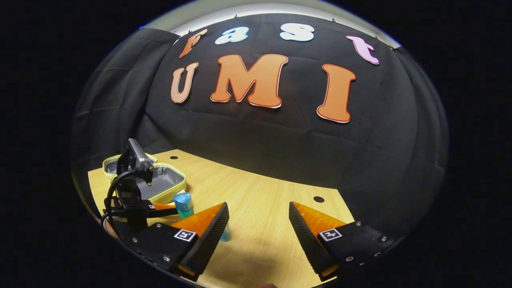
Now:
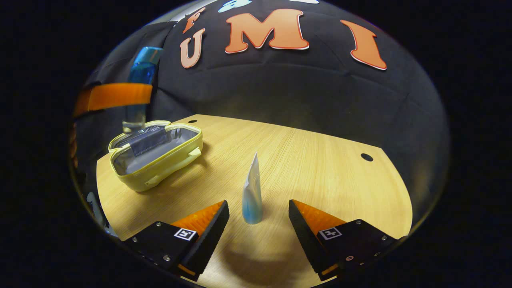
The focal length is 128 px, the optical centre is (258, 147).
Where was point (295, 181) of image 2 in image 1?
[253, 220]
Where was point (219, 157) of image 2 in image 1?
[198, 197]
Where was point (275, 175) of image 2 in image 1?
[239, 215]
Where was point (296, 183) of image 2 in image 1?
[254, 221]
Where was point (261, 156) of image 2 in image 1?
[230, 199]
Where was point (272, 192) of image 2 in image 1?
[236, 225]
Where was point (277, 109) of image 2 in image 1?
[247, 158]
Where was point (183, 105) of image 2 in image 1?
[165, 137]
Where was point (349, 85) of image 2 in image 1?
[310, 141]
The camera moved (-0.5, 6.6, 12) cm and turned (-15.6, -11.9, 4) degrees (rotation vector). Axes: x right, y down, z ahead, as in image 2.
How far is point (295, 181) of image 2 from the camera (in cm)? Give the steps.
In image 1: (253, 220)
Lens distortion: too large to triangulate
Estimated depth ≈ 26.0 cm
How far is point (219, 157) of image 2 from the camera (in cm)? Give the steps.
In image 1: (198, 197)
Lens distortion: too large to triangulate
Estimated depth ≈ 34.3 cm
